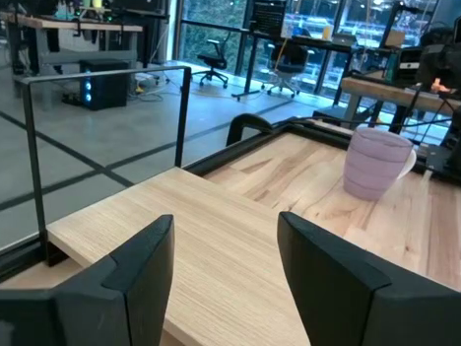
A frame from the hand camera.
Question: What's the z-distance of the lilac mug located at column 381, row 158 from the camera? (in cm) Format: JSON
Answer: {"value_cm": 48.9}

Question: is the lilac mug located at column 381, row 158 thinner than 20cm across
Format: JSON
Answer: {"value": true}

